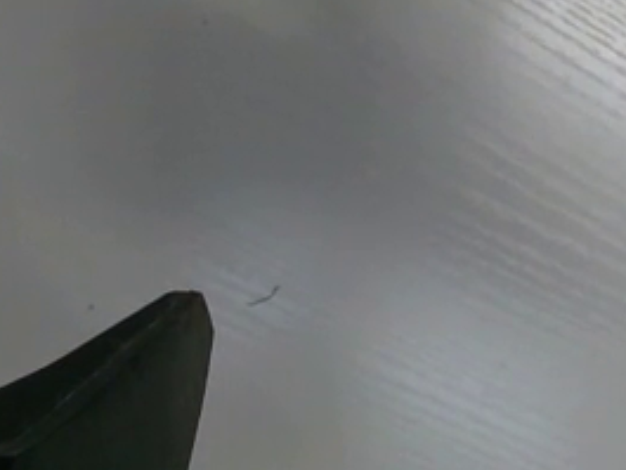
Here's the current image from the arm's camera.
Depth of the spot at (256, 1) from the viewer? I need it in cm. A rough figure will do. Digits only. 25
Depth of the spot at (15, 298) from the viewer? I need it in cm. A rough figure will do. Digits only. 28
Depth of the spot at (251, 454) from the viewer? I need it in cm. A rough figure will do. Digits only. 30
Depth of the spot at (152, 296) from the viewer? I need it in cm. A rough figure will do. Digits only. 28
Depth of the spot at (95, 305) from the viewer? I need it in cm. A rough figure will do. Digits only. 28
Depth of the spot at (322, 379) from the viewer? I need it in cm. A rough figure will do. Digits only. 29
